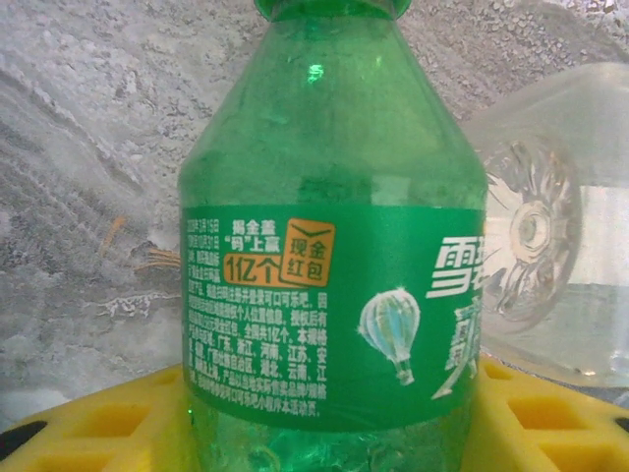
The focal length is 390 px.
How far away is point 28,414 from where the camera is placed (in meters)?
0.11

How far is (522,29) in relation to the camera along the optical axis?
120 mm

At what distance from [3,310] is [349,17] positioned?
11.6 centimetres

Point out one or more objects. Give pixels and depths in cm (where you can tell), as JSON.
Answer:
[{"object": "green bottle", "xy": [329, 246], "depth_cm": 5.2}, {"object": "clear bottle", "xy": [531, 236]}]

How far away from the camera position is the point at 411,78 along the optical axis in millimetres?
64

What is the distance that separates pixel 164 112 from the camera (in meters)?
0.11

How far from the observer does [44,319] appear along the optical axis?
10.7 cm

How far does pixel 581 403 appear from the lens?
6.5 cm

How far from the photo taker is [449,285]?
0.189 ft

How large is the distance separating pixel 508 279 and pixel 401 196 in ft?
0.28

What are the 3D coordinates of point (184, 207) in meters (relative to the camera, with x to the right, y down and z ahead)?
(-0.023, -0.005, 0.064)

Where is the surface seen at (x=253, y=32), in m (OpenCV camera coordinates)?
(-0.019, -0.059, 0.111)

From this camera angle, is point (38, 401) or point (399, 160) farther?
point (38, 401)

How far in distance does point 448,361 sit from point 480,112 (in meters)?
0.09

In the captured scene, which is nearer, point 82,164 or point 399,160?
point 399,160

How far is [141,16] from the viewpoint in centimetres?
10.8

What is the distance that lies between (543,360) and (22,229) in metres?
0.16
